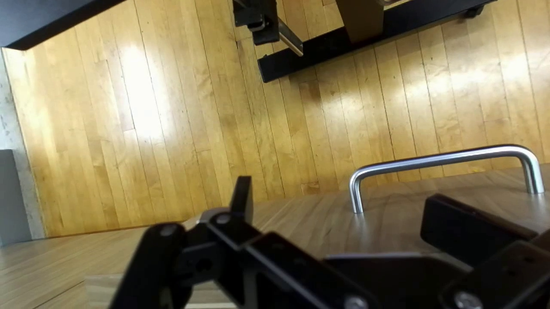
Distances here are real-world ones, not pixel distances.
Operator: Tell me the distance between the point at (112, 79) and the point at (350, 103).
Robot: 86cm
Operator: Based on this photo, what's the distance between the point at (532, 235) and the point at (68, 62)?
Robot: 147cm
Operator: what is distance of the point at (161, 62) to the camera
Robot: 108cm
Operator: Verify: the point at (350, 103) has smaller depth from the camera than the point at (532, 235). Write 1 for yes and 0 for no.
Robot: 0
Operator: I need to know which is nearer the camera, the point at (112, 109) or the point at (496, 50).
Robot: The point at (496, 50)
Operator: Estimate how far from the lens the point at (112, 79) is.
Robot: 115cm
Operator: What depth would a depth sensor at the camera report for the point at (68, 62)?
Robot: 121cm
